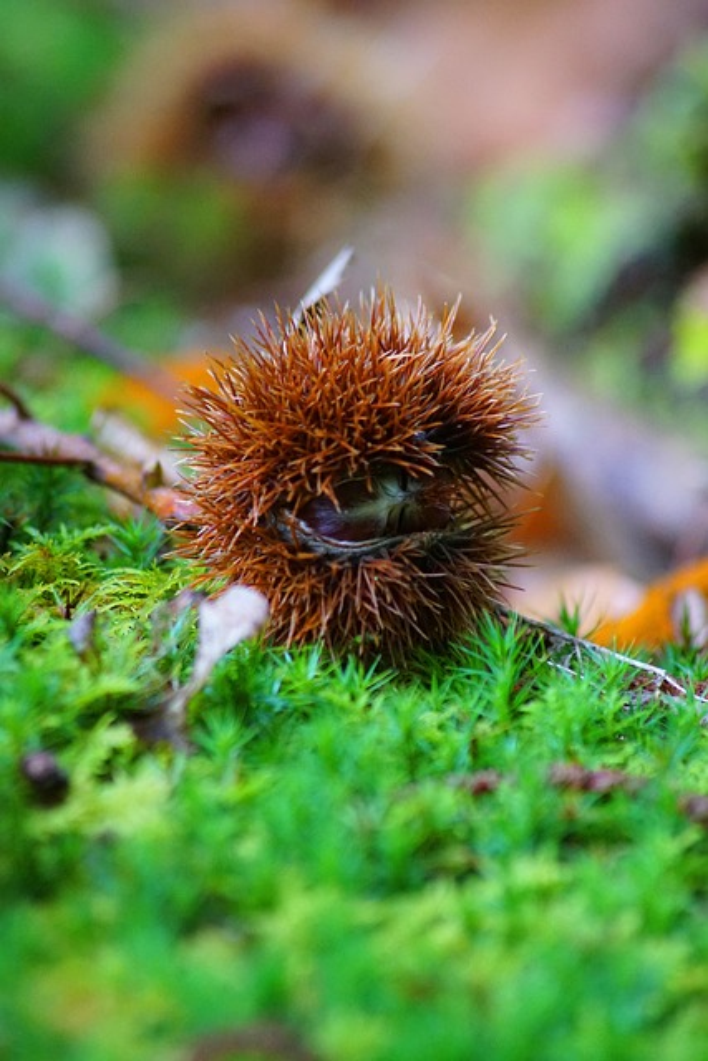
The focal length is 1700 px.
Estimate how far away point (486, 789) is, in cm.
25.8
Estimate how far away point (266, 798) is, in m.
0.248
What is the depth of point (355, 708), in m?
0.277
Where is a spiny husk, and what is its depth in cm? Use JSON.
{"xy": [358, 436], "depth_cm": 29.2}
